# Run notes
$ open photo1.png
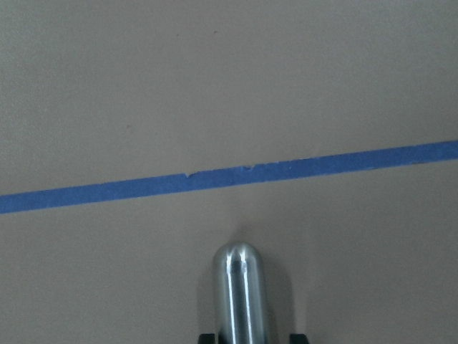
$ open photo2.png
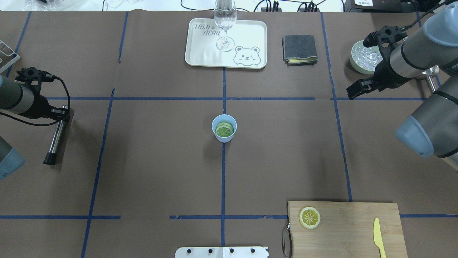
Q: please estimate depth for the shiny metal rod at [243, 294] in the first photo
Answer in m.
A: 0.156 m
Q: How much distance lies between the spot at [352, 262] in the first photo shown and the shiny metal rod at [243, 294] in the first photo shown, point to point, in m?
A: 0.056 m
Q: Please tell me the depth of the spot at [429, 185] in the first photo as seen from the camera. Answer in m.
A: 0.168 m
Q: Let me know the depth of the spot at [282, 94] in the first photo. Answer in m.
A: 0.176 m
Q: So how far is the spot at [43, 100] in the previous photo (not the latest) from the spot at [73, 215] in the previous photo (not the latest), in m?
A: 0.066 m
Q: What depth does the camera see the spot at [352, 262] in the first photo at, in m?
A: 0.165 m
